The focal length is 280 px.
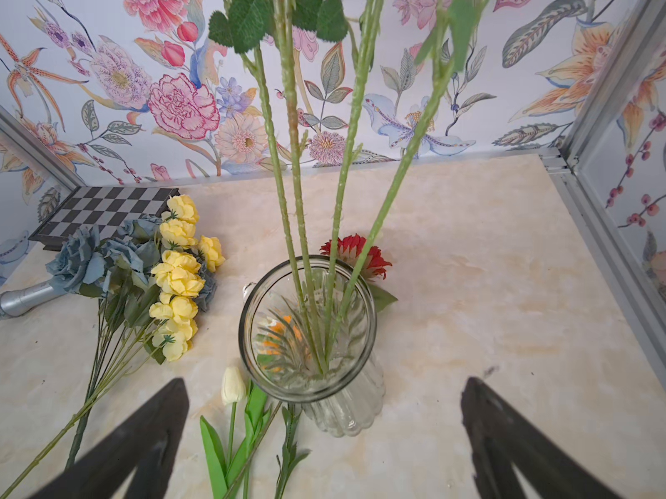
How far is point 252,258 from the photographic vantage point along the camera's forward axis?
1.677 feet

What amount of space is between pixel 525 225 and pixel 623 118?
22.2 centimetres

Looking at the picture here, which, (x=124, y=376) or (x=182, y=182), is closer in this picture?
(x=124, y=376)

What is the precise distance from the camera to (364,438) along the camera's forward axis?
1.108 feet

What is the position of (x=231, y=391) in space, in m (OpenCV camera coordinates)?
(-0.130, 0.168, 0.357)

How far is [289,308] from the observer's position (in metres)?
0.235

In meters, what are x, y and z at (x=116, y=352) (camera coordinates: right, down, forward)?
(-0.352, 0.155, 0.447)

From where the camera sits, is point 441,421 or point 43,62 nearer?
point 441,421

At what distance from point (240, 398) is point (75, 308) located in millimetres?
408

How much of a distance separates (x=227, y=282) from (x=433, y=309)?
342 millimetres

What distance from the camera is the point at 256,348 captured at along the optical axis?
7.80 inches

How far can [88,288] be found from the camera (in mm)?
419

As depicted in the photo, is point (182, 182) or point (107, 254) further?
point (182, 182)

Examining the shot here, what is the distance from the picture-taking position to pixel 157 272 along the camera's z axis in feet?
1.367

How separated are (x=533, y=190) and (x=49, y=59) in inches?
36.17

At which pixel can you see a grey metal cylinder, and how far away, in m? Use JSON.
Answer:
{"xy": [20, 300], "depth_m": 0.499}

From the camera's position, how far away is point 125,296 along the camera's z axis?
433 mm

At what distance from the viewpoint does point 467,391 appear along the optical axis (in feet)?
0.324
